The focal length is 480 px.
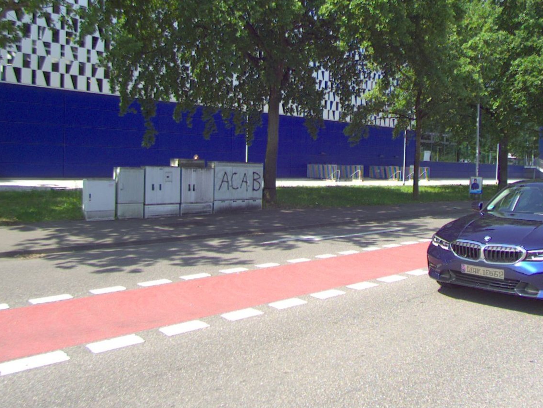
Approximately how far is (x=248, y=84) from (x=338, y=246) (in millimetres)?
10075

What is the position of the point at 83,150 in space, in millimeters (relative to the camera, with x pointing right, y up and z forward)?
(-10664, 2921, 26943)

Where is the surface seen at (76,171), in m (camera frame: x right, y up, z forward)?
(-10.98, 1.77, 26.78)

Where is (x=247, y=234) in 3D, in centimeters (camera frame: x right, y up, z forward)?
(-61, -74, 1211)

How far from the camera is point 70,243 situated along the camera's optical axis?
9.65m

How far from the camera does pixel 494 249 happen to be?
5.36m

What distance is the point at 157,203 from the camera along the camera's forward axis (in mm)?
14049

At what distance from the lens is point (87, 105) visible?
88.1ft

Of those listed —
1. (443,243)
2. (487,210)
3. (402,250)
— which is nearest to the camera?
(443,243)

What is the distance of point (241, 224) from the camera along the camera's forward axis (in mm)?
13205

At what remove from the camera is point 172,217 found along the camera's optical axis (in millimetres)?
14001

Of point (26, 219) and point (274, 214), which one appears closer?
point (26, 219)

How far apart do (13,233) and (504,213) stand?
966 centimetres

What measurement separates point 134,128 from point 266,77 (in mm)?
15220

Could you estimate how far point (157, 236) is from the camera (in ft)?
35.9

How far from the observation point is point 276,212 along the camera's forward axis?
16.2 metres

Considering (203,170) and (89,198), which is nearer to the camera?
(89,198)

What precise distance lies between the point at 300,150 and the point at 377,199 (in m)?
17.0

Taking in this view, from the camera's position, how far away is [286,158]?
36972mm

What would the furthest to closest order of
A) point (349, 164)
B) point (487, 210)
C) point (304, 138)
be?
point (349, 164), point (304, 138), point (487, 210)

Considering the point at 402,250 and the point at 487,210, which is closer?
the point at 487,210

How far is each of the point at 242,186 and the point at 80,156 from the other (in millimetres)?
14720

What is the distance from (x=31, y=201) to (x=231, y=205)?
6.47 m
